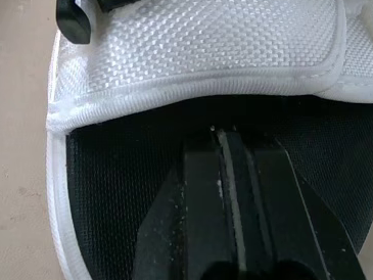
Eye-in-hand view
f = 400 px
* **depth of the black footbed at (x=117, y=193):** 9.0 cm
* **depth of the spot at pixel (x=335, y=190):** 10.9 cm
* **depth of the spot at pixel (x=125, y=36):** 8.1 cm
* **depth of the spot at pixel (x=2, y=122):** 11.1 cm
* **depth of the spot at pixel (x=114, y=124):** 9.0 cm
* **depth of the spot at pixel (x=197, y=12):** 8.2 cm
